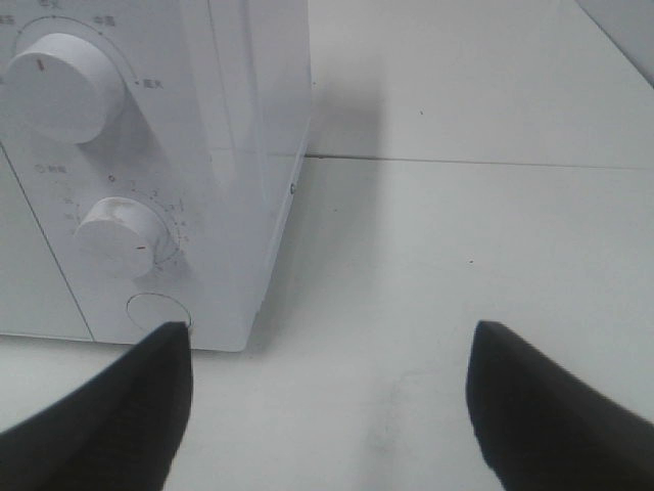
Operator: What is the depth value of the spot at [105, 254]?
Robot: 0.238 meters.
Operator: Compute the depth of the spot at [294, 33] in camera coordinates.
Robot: The depth is 0.393 meters.
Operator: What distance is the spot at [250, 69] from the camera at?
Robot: It's roughly 0.272 meters from the lens.
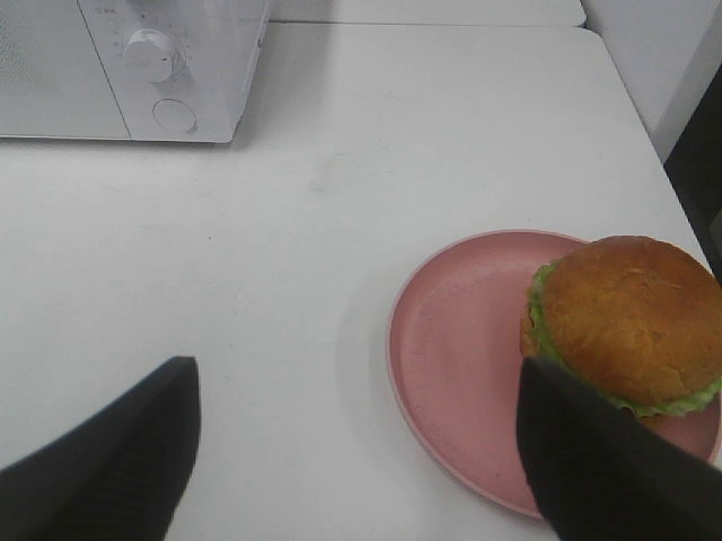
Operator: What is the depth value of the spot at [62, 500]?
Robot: 0.066 meters.
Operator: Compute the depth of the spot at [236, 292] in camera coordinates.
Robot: The depth is 0.425 meters.
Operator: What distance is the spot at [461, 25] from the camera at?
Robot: It's roughly 0.674 meters from the lens.
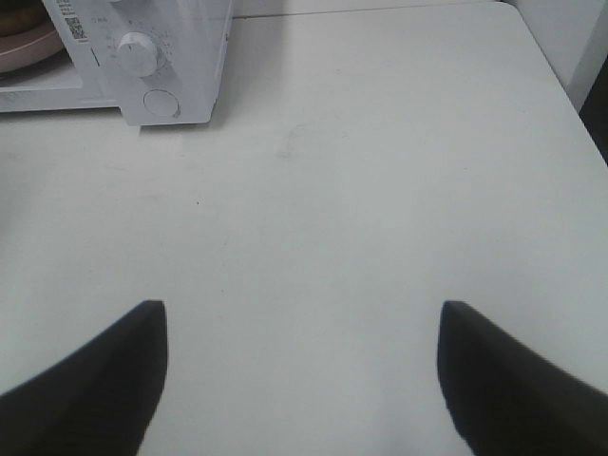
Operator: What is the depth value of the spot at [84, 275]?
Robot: 0.418 meters.
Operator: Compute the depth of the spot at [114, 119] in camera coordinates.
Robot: The depth is 0.557 meters.
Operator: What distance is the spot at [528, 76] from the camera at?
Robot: It's roughly 0.558 meters from the lens.
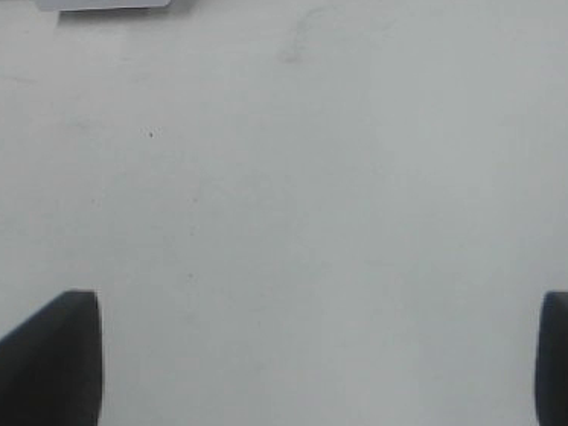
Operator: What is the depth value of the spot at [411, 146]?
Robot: 0.440 meters.
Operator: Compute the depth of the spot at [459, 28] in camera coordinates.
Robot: The depth is 0.495 meters.
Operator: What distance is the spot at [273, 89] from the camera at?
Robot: It's roughly 0.479 meters from the lens.
